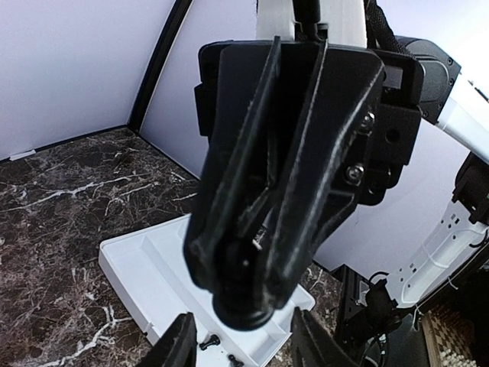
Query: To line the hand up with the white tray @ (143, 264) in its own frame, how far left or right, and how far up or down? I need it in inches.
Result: 6.0in left; 7.1in down
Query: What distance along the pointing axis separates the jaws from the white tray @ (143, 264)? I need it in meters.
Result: 0.233m
